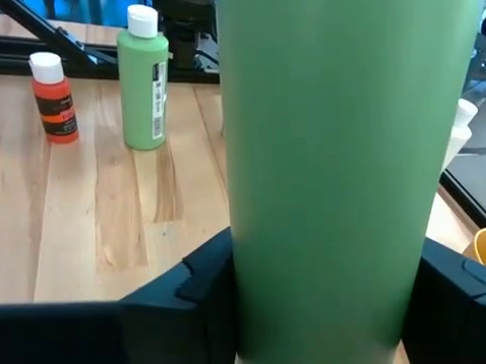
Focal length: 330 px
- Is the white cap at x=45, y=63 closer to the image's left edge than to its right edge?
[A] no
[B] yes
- [B] yes
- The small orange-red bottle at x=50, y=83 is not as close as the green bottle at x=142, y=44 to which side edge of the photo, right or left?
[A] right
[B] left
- [A] right
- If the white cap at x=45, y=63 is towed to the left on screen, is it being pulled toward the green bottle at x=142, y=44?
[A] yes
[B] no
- [B] no
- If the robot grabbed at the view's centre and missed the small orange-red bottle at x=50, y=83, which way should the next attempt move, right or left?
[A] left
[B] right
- [A] left
